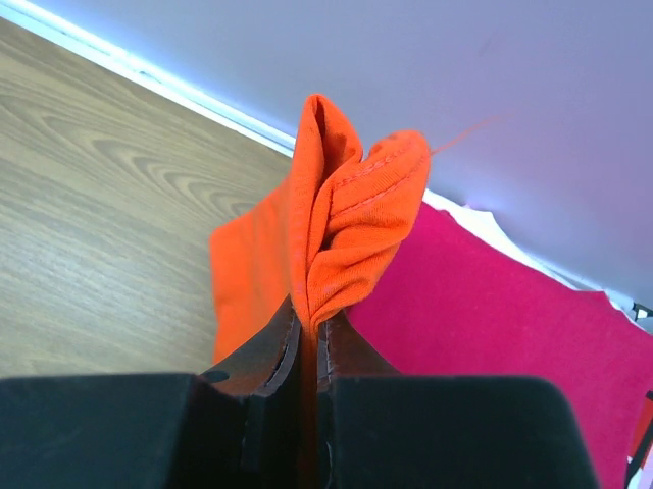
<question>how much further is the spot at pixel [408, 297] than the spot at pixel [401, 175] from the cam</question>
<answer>It's 16.3 centimeters farther away.</answer>
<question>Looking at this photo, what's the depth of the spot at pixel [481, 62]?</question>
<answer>20.4 centimeters.</answer>
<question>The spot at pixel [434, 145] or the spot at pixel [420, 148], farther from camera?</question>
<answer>The farther one is the spot at pixel [434, 145].</answer>
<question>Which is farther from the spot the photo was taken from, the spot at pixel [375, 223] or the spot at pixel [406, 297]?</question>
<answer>the spot at pixel [406, 297]</answer>
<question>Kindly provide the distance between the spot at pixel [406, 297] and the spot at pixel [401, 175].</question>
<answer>They're about 17.5 centimeters apart.</answer>
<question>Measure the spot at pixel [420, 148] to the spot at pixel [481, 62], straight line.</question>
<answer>Around 12.0 centimeters.</answer>
